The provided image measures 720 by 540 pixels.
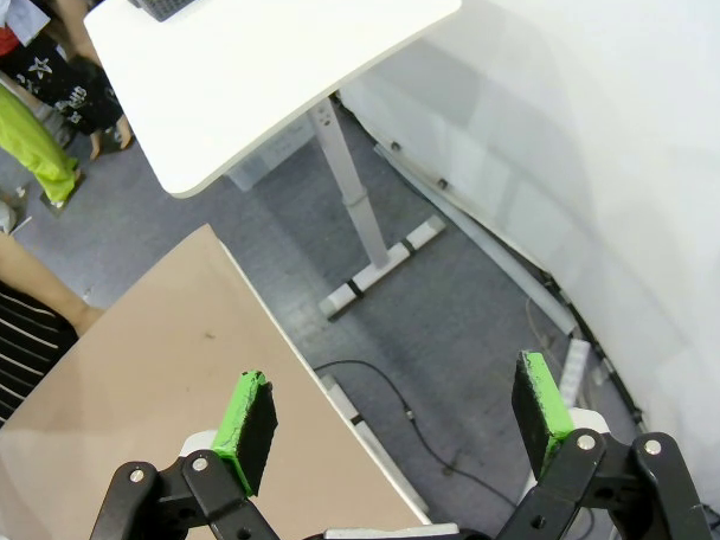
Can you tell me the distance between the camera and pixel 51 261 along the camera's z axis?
180.8cm

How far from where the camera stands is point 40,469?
0.43 meters

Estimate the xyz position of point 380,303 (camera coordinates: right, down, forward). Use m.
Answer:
(0.070, 0.113, 1.431)

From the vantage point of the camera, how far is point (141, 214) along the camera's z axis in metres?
1.82

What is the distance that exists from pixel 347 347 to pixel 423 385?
10.84 inches

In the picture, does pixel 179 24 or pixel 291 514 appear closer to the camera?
pixel 291 514

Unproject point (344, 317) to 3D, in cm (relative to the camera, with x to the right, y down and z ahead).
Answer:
(-5.4, 16.1, 142.7)

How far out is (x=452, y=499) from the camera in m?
1.11

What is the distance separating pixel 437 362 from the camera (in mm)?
1311

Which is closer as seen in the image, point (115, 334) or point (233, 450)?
point (233, 450)

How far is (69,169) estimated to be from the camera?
1.97 metres

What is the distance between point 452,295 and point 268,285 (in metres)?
0.66

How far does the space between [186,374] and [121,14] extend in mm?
971

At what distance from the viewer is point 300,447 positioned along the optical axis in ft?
1.39

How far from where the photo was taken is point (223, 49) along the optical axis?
0.66m

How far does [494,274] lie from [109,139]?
214.8 centimetres

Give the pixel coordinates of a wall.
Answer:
(592,127)

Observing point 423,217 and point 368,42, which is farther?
point 423,217
